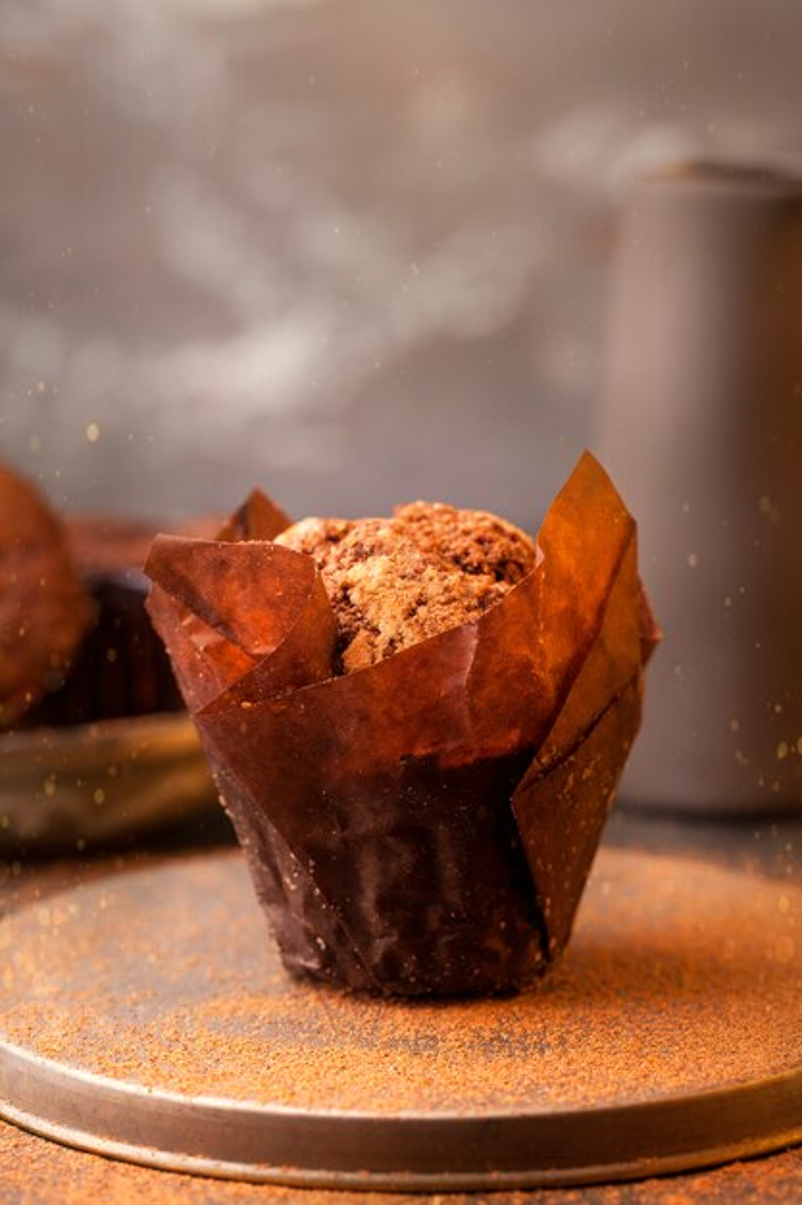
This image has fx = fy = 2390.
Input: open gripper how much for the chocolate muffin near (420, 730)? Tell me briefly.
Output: 75 mm or so.
